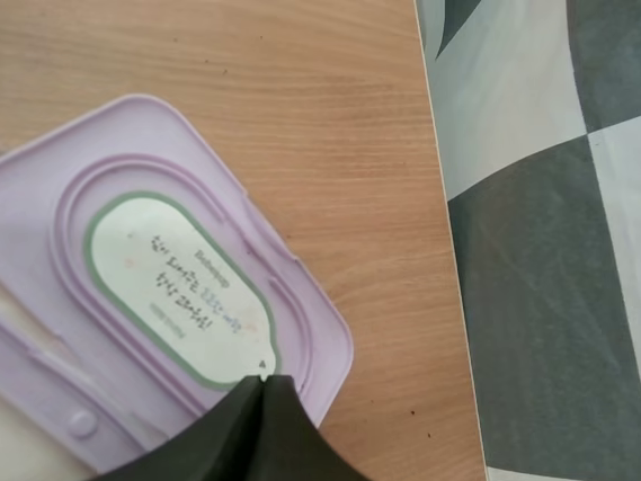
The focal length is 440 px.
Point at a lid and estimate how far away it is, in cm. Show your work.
Location: (114, 224)
Edge pixels: (77, 356), (255, 207)
Size in the image = √((255 − 77)² + (356 − 207)²) = 232 px
Physical size ≈ 8.8 cm
Distance = focal length × physical size / size in the image = 440 × 8.8 / 232 = 16.7 cm
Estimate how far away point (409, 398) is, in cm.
21.7
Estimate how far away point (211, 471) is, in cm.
6.6
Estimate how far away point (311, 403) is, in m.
0.180
